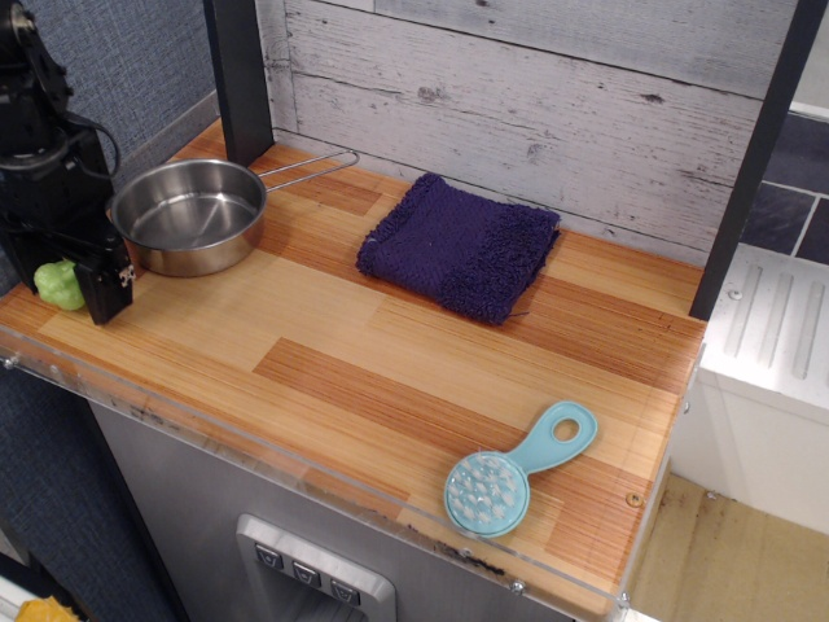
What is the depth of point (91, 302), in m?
0.451
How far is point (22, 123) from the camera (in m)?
0.389
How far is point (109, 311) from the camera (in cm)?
45.7
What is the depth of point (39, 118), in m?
0.393
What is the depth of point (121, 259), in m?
0.434
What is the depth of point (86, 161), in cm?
43.0
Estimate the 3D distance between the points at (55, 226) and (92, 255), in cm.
2.5
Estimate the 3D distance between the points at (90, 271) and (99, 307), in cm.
3.0
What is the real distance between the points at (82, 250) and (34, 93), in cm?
9.2
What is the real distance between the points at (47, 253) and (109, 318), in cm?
6.5
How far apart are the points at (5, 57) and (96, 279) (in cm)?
12.3
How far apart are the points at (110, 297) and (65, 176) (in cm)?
7.6
